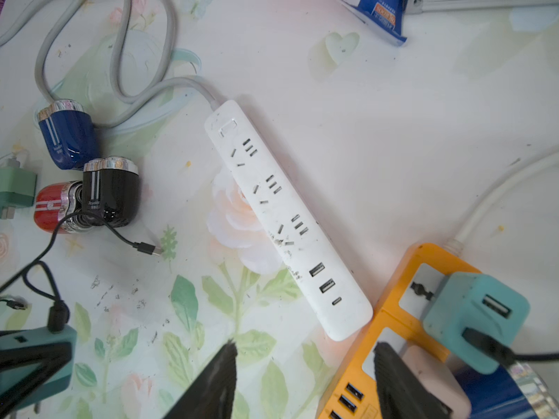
L/R offset to the teal adapter near (475, 303) from the tips?
A) right: 3.2 inches
B) left: 3.2 inches
=> A)
How far are the pincers' tips from the white power strip near (326, 282)?
A) 1.2 inches
B) 3.6 inches
C) 2.1 inches
D) 6.2 inches
=> B)
What distance separates the teal adapter near (475, 303) from the camera?
A) 4.5 inches
B) 7.5 inches
C) 2.7 inches
D) 1.6 inches
=> A)
